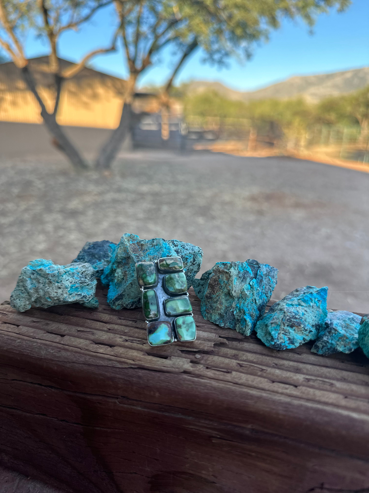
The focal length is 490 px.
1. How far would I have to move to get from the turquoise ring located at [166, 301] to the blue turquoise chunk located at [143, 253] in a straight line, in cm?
3.3
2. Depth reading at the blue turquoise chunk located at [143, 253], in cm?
25.9
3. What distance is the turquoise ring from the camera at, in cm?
24.1
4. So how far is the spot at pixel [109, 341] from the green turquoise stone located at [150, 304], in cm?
2.7
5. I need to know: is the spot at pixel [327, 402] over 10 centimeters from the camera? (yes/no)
yes
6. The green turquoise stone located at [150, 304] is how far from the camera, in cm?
23.9
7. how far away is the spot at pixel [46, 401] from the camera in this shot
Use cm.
23.8
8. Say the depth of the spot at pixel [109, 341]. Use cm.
23.9
